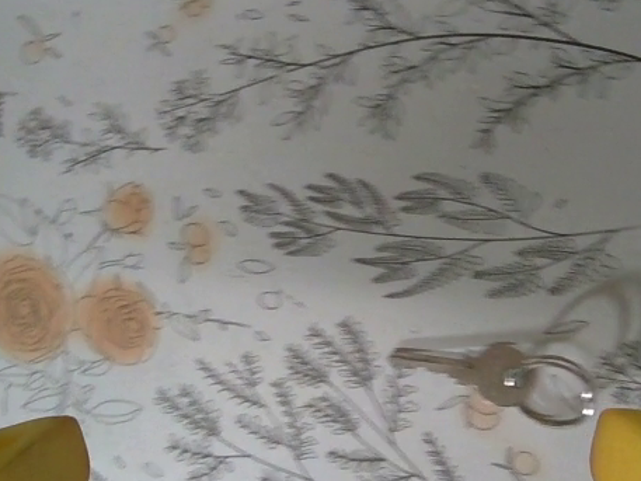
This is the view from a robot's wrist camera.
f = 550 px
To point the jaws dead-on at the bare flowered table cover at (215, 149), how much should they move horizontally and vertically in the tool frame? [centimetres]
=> 3.7 left, 2.3 up
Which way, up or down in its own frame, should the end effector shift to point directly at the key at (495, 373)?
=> down
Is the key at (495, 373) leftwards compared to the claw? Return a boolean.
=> False
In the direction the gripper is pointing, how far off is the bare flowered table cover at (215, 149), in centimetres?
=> 9.7
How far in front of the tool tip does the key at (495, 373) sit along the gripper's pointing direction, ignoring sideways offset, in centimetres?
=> 5.1
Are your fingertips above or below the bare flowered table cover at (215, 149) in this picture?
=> Below
